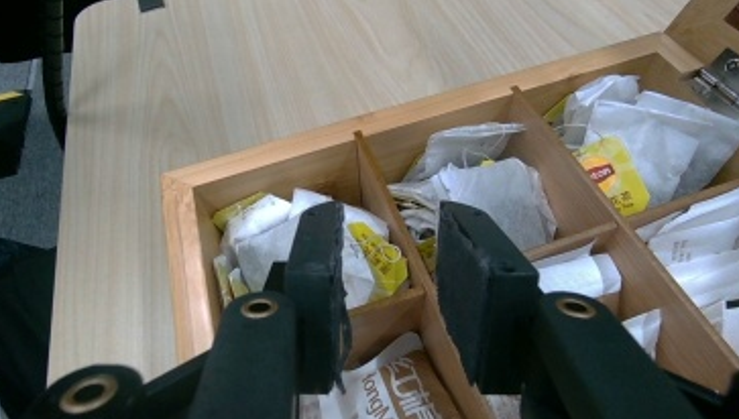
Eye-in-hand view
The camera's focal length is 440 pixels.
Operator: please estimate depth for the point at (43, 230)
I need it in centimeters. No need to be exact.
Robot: 96
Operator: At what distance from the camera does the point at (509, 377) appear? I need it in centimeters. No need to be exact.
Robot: 8
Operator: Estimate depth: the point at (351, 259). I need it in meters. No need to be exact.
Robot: 0.14
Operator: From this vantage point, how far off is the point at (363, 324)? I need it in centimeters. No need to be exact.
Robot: 14
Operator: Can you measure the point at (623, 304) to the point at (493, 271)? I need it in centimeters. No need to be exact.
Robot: 11
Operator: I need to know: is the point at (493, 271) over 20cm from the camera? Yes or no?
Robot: No.
